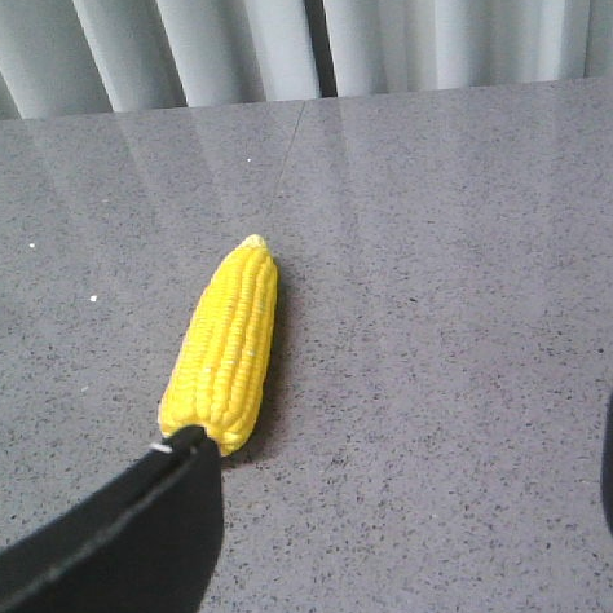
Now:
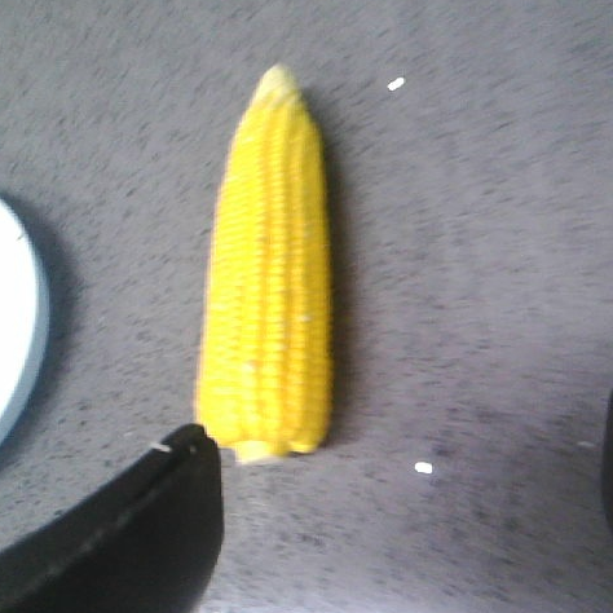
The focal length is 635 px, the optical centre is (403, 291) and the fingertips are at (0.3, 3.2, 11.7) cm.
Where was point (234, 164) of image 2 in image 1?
[218, 274]
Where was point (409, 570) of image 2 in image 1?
[300, 539]
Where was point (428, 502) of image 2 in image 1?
[321, 493]
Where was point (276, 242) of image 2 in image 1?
[239, 310]
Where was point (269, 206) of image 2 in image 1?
[238, 292]
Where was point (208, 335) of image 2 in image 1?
[179, 361]
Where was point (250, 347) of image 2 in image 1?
[210, 360]
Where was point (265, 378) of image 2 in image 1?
[217, 378]
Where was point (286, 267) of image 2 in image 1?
[244, 323]
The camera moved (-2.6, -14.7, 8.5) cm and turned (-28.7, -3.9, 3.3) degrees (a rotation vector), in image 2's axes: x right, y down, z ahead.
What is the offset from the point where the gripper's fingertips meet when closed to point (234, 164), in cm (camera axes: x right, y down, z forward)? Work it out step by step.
Same point in image 1: (218, 274)
Lens distortion: small
With the camera's turn undone = (218, 274) rotated by (28.7, 3.9, -3.3) degrees = (230, -63)
Parallax in y = -63 − 164 = -227 px
Pixels from centre = -63 − 291 = -354 px
Depth = (focal length × move down − pixels from centre × move ahead) / parallax = (635 × (-14.7) − (-354) × 8.5) / (-227) = (-9334.5 − (-3009)) / (-227) = -6325.5 / (-227) = 27.9 cm
Right of the camera = (x − centre x) × depth / focal length = (234 − 403) × 27.9 / 635 = -7.4 cm
Down from the camera = (y − centre y) × depth / focal length = (164 − 291) × 27.9 / 635 = -5.6 cm
Offset = (right, down, depth) − fingertips = (-7.4, -5.6, 27.9) − (0.3, 3.2, 11.7) = (-7.7, -8.8, 16.2) cm
Between the fingers? no
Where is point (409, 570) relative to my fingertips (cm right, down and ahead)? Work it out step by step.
Same point in image 1: (300, 539)
Lens distortion: small
With the camera's turn undone = (300, 539) rotated by (28.7, 3.9, -3.3) degrees = (354, 212)
Parallax in y = 212 − 570 = -358 px
Pixels from centre = 212 − 291 = -79 px
Depth = (focal length × move down − pixels from centre × move ahead) / parallax = (635 × (-14.7) − (-79) × 8.5) / (-358) = (-9334.5 − (-671.5)) / (-358) = -8663 / (-358) = 24.2 cm
Right of the camera = (x − centre x) × depth / focal length = (409 − 403) × 24.2 / 635 = 0.2 cm
Down from the camera = (y − centre y) × depth / focal length = (570 − 291) × 24.2 / 635 = 10.6 cm
Offset = (right, down, depth) − fingertips = (0.2, 10.6, 24.2) − (0.3, 3.2, 11.7) = (-0.1, 7.4, 12.5) cm
Between the fingers? no
